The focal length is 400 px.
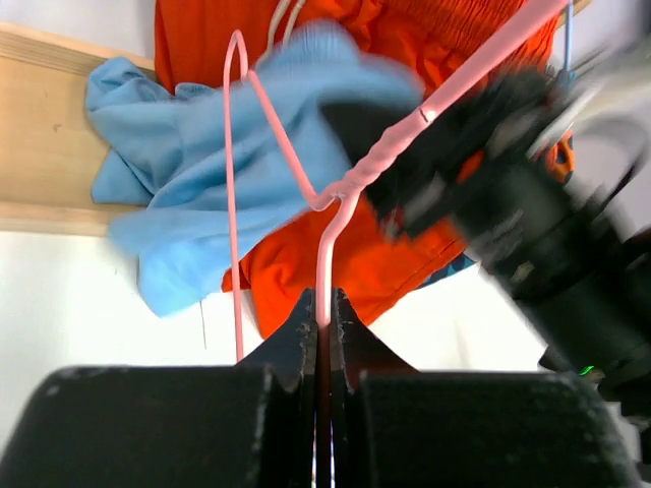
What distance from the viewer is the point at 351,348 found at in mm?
86

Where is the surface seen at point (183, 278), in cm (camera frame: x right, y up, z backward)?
(-18.0, -3.8, -49.0)

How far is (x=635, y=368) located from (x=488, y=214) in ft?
0.315

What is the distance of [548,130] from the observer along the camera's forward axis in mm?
169

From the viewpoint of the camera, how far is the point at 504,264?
0.194m

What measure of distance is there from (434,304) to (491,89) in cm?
59.0

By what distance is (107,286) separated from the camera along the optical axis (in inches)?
18.77

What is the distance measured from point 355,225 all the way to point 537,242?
0.247 meters

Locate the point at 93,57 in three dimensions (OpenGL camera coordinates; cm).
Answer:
(-30.1, 24.2, -50.2)

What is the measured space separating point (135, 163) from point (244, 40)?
216 mm

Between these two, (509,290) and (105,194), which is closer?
(509,290)

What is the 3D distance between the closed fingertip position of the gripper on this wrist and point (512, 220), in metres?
0.100

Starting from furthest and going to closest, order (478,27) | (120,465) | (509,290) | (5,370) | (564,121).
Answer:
(5,370), (478,27), (509,290), (564,121), (120,465)

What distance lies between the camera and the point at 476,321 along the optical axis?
2.532 ft

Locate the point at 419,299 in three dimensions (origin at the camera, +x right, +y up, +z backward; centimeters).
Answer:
(16.3, -9.4, -71.4)

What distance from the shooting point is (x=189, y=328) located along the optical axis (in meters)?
0.509

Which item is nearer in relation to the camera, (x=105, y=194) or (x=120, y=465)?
(x=120, y=465)

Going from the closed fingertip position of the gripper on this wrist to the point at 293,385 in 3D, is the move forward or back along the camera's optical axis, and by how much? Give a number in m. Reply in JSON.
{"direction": "back", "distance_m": 0.108}

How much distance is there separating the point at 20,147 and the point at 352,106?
1.462ft

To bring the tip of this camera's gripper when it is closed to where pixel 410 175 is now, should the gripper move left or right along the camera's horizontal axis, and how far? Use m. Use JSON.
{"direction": "right", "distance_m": 0.045}

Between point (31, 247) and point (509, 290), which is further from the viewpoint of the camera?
point (31, 247)

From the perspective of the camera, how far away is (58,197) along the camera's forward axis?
47.6 centimetres

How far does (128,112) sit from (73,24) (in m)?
0.197

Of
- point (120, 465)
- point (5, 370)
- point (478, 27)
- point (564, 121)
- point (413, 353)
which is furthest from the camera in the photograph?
point (413, 353)

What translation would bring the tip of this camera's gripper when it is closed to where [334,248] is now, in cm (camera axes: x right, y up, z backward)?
(0.8, 1.6, -31.4)

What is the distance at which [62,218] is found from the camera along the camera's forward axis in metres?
0.437

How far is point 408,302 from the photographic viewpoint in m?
0.699
